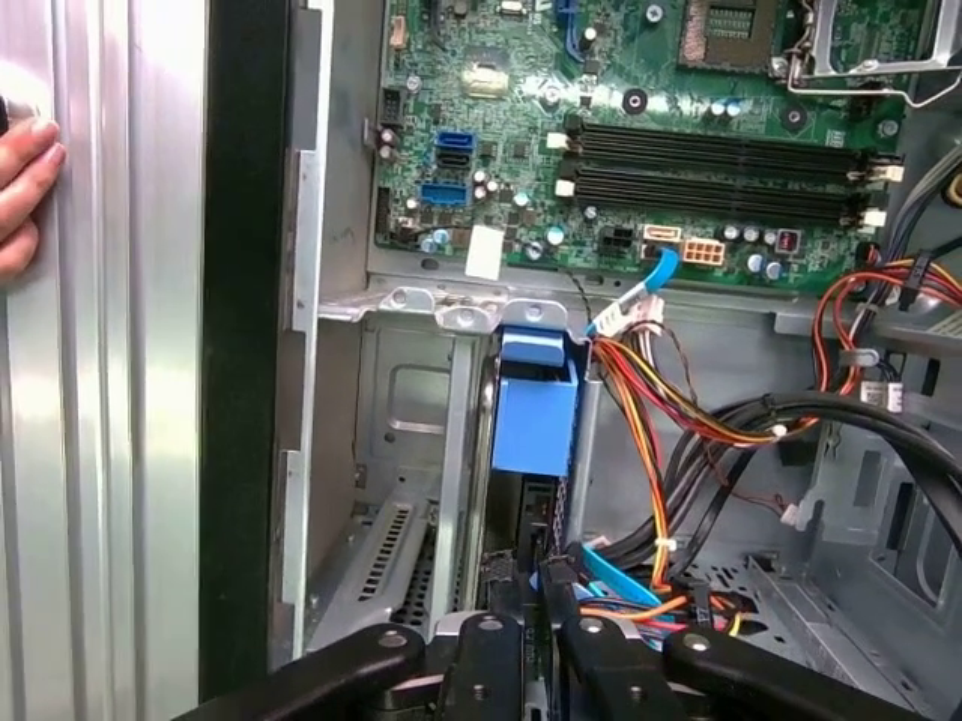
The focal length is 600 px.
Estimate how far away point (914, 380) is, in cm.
27.0
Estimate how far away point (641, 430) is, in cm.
26.8
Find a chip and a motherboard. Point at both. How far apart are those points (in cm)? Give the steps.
Chip: at (726, 33), depth ≈ 27.9 cm
Motherboard: at (586, 135), depth ≈ 28.3 cm
Difference across the image ≈ 8.2 cm
Depth difference = 28.3 - 27.9 = 0.4 cm
Distance = √(difference across the image² + depth difference²) = √(8.2² + 0.4²) = 8.2 cm
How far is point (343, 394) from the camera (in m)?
0.29
